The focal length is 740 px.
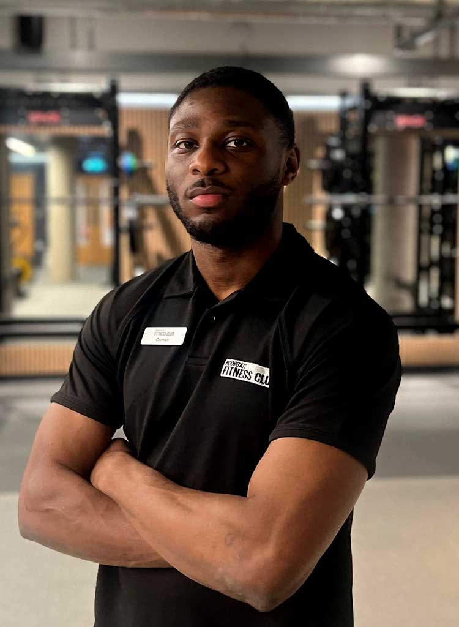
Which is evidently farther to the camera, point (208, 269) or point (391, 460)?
point (391, 460)

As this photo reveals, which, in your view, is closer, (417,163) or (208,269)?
(208,269)

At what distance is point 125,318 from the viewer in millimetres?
1326

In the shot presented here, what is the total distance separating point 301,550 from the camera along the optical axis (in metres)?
1.09

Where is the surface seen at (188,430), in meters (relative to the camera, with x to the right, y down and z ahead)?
(-0.07, 0.19, 1.21)

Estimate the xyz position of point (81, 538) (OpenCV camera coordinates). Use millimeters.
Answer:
(-257, 391, 1294)

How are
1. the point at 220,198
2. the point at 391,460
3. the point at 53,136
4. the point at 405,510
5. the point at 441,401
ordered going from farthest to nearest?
the point at 53,136, the point at 441,401, the point at 391,460, the point at 405,510, the point at 220,198

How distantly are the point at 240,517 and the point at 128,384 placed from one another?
316 mm

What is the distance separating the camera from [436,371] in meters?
7.28

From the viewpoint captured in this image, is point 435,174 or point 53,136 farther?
point 53,136

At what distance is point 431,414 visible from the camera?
571 cm

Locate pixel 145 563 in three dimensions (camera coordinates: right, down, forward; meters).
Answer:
(-0.14, 0.42, 1.25)

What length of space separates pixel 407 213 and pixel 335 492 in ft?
25.5

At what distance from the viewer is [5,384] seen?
672cm

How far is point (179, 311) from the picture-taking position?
4.30ft

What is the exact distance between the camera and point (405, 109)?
648 centimetres

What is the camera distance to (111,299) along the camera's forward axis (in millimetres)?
1372

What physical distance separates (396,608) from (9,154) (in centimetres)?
654

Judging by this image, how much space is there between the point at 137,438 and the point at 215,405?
20cm

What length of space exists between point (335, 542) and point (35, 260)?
34.5 ft

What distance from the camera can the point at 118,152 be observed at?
6.20m

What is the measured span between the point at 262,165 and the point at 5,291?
272 inches

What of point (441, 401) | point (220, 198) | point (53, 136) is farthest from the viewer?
point (53, 136)
